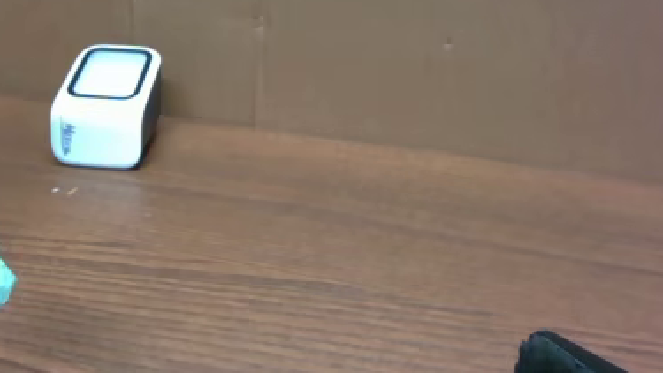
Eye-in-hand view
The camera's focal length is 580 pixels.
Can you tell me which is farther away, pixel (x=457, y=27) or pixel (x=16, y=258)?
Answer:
pixel (x=457, y=27)
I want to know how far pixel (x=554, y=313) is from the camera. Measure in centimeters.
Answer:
41.5
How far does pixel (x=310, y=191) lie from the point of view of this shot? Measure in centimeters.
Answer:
52.7
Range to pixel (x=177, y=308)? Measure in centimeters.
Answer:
37.2
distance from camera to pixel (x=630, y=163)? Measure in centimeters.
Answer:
61.0
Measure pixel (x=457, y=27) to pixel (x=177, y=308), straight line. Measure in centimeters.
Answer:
37.9
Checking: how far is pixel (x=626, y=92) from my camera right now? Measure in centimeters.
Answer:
57.9
